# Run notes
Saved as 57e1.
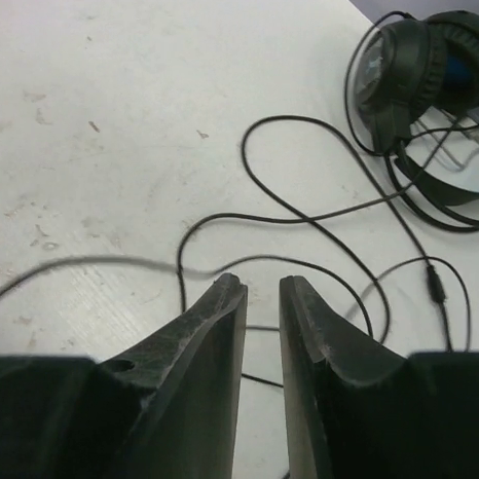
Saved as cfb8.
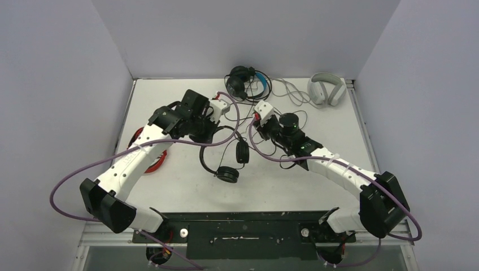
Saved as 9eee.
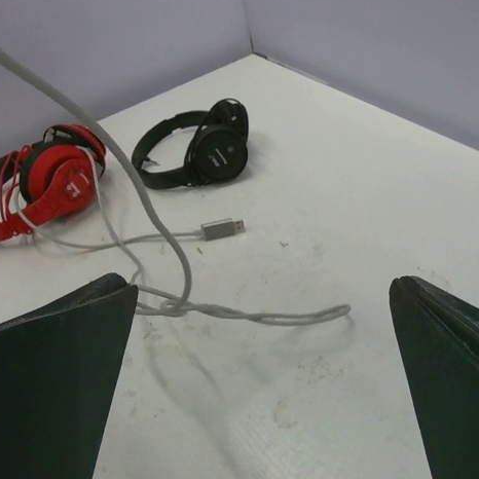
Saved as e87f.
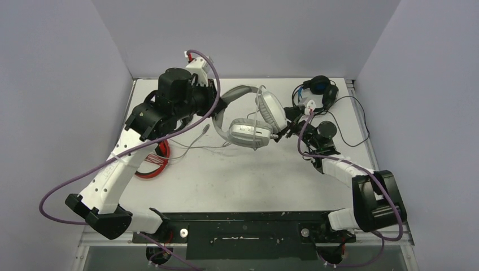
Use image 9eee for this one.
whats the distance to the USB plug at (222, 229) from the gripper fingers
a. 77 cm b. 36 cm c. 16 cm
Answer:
b
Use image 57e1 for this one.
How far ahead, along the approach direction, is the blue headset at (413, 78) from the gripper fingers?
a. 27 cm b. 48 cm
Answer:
a
